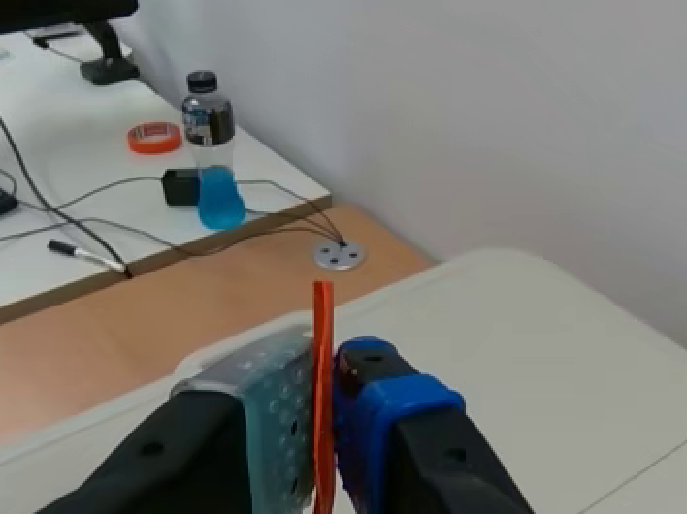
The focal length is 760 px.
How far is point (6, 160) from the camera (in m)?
1.30
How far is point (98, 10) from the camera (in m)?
1.34
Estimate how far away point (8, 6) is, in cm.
126.6
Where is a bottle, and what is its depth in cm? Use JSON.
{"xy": [204, 111], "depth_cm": 101.9}
